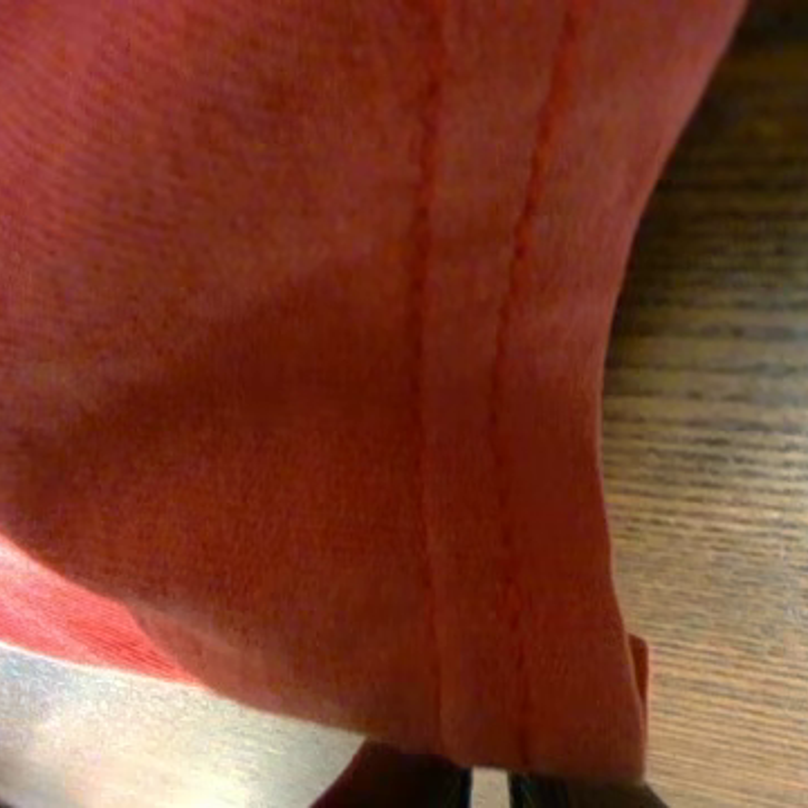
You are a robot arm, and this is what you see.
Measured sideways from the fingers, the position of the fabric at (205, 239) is 21 millimeters to the left.
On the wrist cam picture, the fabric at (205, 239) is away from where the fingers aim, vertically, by 60 millimeters up.
